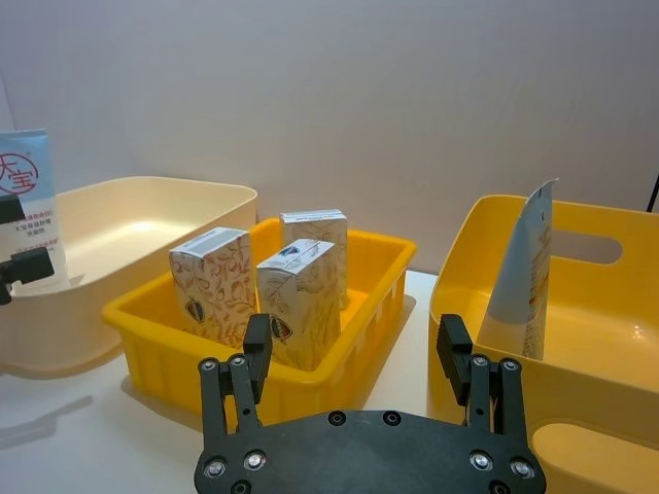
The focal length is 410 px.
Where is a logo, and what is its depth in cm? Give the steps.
Location: (19, 174)
Edges: (19, 154), (19, 193)
Span in the image = 193 − 154 = 39 px
True span ≈ 3.7 cm
Distance = focal length × true span ÷ span in the image = 410 × 3.7 ÷ 39 = 38.9 cm
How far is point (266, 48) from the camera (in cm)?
49.7
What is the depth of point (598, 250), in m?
0.428
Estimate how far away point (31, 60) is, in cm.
66.1
